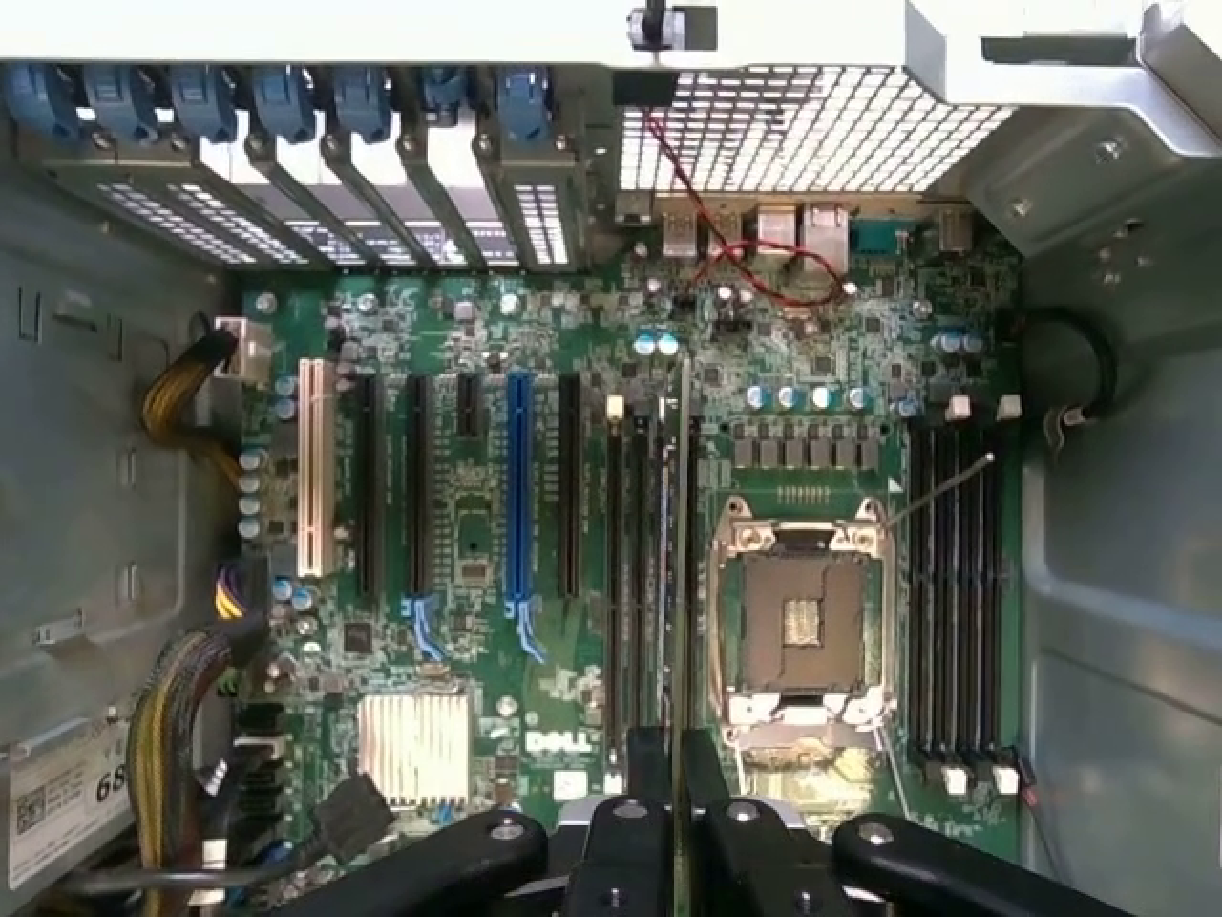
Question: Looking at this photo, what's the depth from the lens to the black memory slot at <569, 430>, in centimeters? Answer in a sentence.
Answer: In this image, the depth of the black memory slot at <569, 430> is roughly 30 centimeters.

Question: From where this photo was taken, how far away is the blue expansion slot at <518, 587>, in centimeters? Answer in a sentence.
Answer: The blue expansion slot at <518, 587> has a depth from the camera of 30 centimeters.

